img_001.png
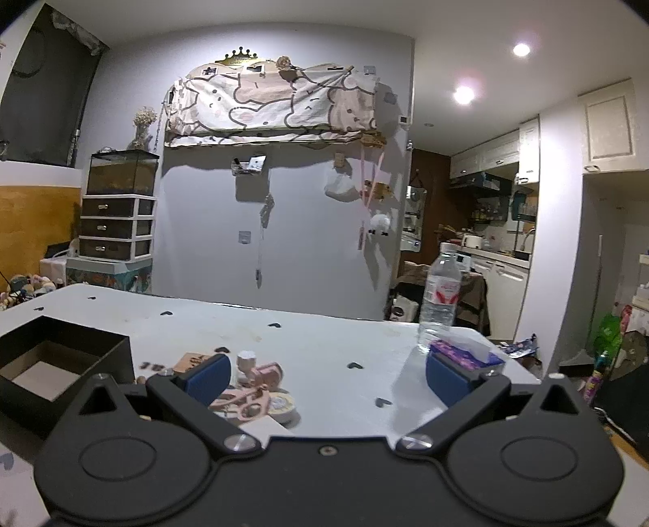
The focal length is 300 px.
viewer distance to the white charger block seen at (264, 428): 27.6 cm
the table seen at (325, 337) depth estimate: 62.4 cm
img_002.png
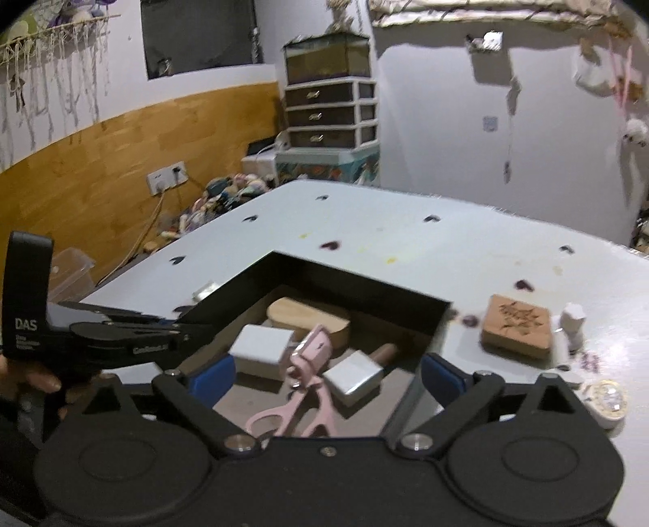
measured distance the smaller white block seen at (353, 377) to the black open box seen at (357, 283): 8.6 cm
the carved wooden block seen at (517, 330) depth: 25.4 cm
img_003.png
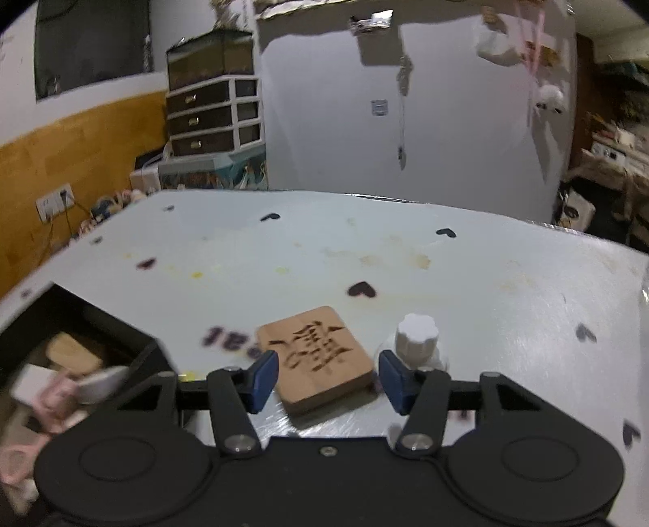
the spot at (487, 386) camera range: 7.7 cm
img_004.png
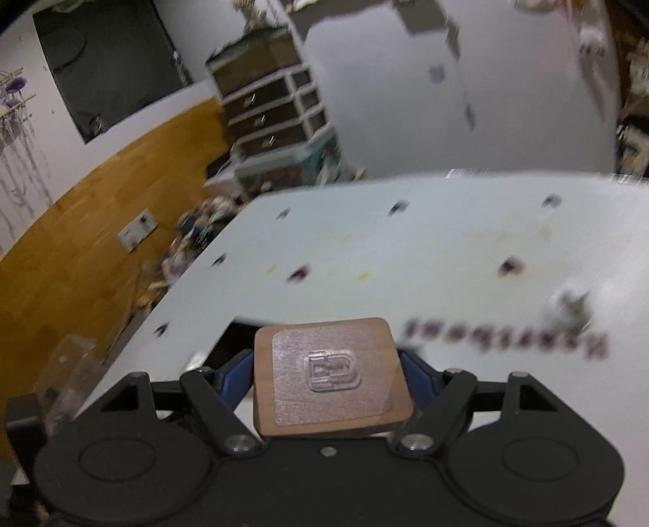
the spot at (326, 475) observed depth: 4.7 cm
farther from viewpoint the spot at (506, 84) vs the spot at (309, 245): the spot at (506, 84)
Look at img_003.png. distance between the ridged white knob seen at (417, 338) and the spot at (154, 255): 36.5 cm
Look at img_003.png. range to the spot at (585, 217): 69.4 cm
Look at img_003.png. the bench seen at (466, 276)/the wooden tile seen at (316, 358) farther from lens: the bench
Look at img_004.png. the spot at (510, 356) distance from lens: 23.6 cm
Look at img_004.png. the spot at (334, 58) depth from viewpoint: 91.0 cm
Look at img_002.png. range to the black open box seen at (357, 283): 27.7 cm
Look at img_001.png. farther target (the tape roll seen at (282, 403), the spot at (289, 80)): the spot at (289, 80)
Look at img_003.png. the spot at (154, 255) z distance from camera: 37.2 cm
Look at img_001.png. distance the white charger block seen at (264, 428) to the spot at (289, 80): 135.3 cm
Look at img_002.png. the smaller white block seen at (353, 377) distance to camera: 23.4 cm
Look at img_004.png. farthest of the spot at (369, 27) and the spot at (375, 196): the spot at (369, 27)
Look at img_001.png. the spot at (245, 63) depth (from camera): 110.8 cm
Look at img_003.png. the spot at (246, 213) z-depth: 46.4 cm
